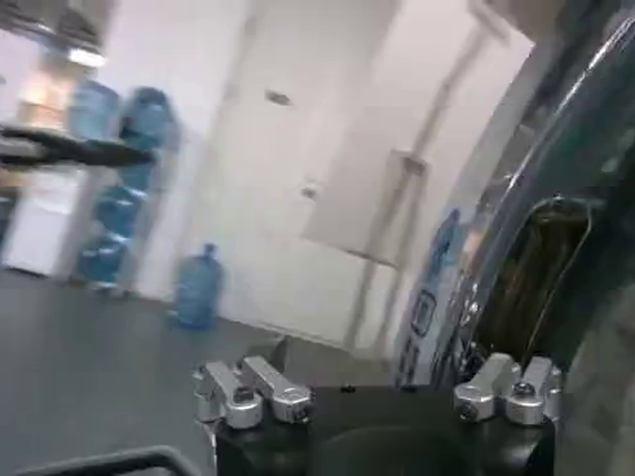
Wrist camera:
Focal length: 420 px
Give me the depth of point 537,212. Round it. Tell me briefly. Somewhere near 15 cm.
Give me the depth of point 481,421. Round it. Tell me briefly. Somewhere near 13 cm.
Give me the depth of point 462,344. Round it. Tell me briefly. Somewhere near 17 cm.
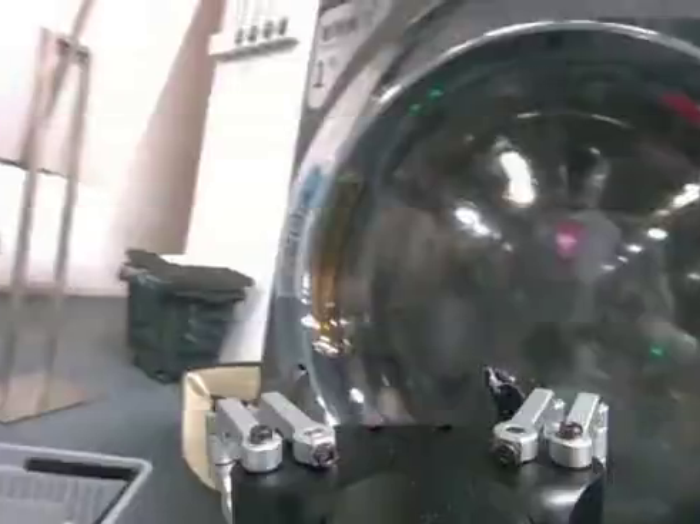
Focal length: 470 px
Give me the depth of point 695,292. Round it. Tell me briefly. Somewhere near 29 cm.
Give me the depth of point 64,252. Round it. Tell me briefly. Somewhere near 134 cm.
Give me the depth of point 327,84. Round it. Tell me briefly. Somewhere near 51 cm.
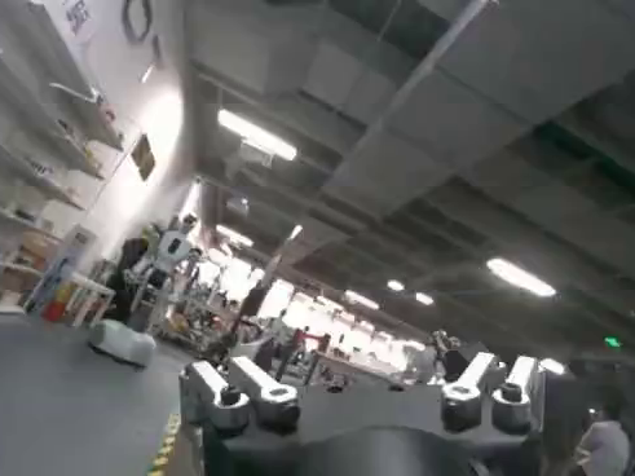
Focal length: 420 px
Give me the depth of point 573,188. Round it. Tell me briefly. Somewhere near 463 cm.
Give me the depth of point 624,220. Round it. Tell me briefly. Somewhere near 475 cm.
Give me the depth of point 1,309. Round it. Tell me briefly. Somewhere near 320 cm.
